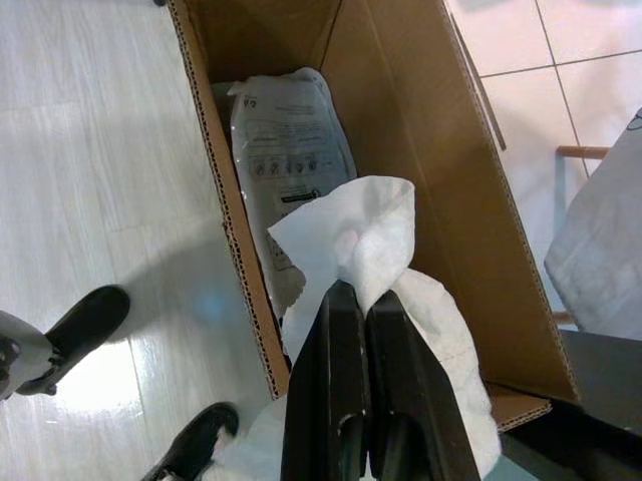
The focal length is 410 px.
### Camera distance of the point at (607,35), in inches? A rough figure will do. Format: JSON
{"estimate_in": 33}

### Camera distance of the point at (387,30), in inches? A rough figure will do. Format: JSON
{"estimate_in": 14}

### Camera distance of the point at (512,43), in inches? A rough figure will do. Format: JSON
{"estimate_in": 32}

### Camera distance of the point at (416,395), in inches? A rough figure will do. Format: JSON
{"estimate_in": 3}

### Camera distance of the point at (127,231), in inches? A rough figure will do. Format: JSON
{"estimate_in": 24}

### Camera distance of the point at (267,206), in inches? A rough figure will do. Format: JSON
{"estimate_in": 20}

